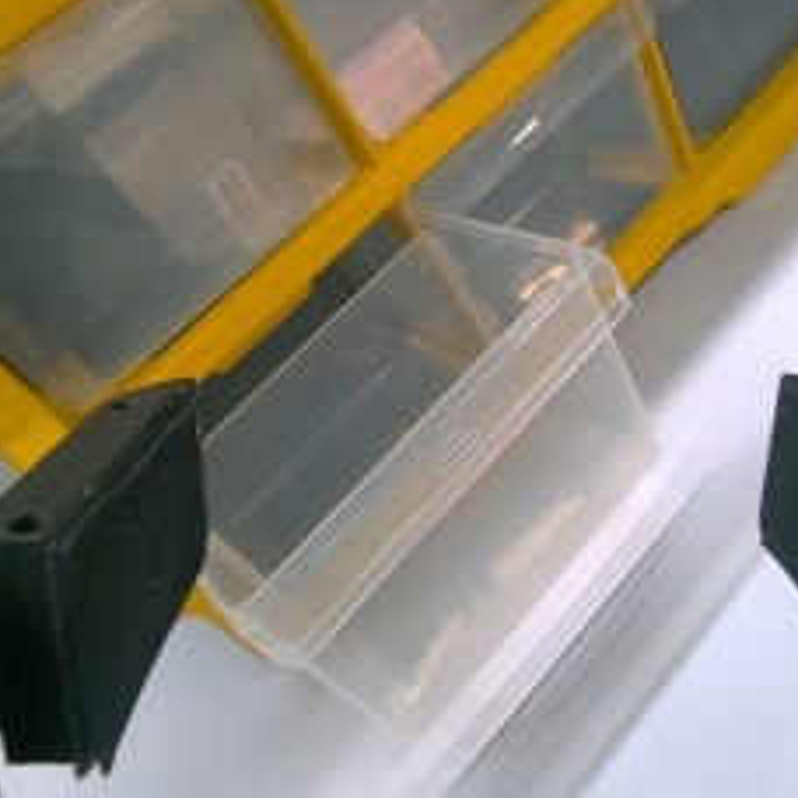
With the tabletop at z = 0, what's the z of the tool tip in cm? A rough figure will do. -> The tool tip's height over the tabletop is 14 cm.
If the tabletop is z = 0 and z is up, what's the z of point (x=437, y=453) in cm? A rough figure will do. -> Relative to the tabletop, the height of point (x=437, y=453) is 10 cm.
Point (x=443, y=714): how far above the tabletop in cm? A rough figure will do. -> Relative to the tabletop, the height of point (x=443, y=714) is 0 cm.
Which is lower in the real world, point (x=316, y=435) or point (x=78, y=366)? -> Of point (x=316, y=435) and point (x=78, y=366), point (x=316, y=435) is lower.
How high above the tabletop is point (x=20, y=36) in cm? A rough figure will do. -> Measured up from the tabletop, point (x=20, y=36) is at 20 cm.
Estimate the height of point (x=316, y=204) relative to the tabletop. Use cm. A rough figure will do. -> Point (x=316, y=204) is 12 cm above the tabletop.
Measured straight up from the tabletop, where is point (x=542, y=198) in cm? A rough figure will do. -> Point (x=542, y=198) is 7 cm above the tabletop.
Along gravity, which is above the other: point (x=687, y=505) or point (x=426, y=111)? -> Of point (x=687, y=505) and point (x=426, y=111), point (x=426, y=111) is higher.
